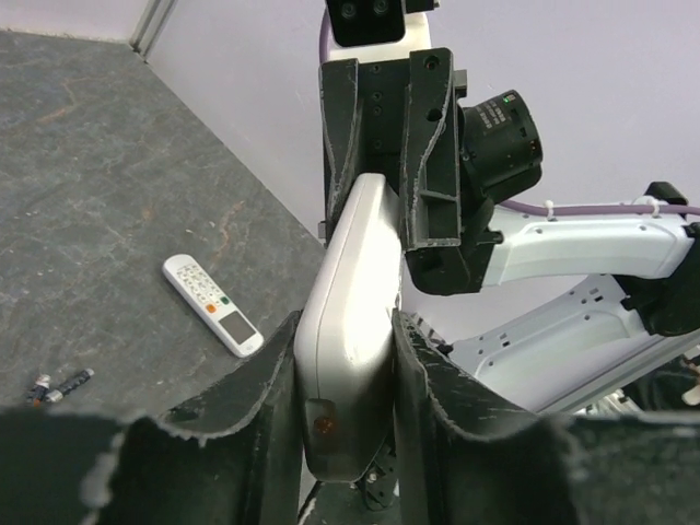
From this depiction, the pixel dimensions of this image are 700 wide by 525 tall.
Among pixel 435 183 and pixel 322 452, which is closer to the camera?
pixel 322 452

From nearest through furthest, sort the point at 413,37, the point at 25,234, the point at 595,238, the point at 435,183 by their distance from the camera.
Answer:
the point at 435,183 < the point at 413,37 < the point at 595,238 < the point at 25,234

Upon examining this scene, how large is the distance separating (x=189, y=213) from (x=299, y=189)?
0.893ft

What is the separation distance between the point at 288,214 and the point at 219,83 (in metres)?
0.290

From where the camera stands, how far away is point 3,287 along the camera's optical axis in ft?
1.384

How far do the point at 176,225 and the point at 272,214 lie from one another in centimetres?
20.0

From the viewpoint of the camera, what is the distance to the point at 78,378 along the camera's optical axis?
404 mm

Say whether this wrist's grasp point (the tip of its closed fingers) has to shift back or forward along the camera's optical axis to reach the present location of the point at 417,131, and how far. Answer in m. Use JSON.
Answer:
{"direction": "forward", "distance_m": 0.069}

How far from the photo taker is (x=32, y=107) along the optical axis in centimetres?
58.5

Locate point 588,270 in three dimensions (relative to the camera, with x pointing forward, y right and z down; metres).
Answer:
(0.412, 0.211, 0.007)

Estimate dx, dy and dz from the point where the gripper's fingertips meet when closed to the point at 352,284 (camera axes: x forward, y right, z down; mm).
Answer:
(-26, 1, -14)

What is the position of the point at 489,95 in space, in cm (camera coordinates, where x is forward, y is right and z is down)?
(72.8, 21.7, -26.0)

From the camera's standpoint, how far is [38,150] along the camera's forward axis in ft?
1.802

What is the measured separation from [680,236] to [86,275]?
56.0cm

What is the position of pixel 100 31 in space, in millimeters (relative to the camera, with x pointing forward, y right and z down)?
(806, -429, -397)

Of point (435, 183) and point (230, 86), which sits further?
point (230, 86)

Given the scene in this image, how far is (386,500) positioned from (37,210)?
497 millimetres

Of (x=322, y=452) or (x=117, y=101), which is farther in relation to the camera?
(x=117, y=101)

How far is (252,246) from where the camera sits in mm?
698

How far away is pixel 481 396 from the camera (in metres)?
0.083

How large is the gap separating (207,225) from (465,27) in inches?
19.06

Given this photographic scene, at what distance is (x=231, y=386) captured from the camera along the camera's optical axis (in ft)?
0.292

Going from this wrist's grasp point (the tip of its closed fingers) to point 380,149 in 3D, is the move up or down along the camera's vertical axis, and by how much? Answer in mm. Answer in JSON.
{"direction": "up", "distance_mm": 81}

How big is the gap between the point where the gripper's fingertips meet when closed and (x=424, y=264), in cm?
21.2

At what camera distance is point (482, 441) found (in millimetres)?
43

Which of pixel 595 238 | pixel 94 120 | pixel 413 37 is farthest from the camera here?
pixel 94 120

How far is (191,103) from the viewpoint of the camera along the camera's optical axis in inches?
35.84
